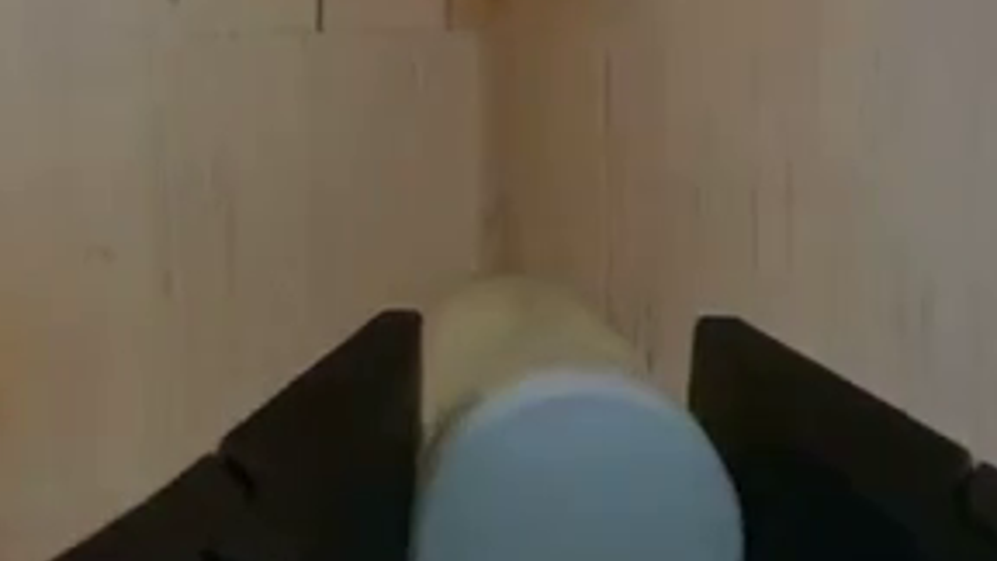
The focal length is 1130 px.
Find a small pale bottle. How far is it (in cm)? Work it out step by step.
Pixel: (576, 531)
Opposite edges: (417, 490), (732, 490)
Span in the image = 732 - 417 = 315 px
Real span ~ 2.4 cm
Depth = focal length * real span / span in the image = 1130 * 2.4 / 315 = 8.6 cm
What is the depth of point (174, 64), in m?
0.15
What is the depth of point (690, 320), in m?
0.16
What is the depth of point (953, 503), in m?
0.07
